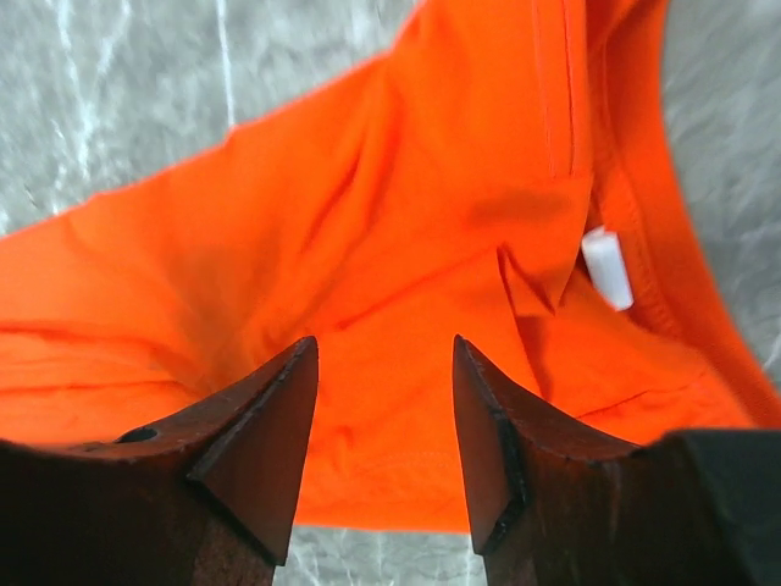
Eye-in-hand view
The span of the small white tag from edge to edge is 1 cm.
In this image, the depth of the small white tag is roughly 16 cm.
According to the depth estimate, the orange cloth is 18 cm from the camera.
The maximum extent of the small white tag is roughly 3 cm.
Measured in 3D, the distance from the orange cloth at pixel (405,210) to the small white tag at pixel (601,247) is 7 cm.
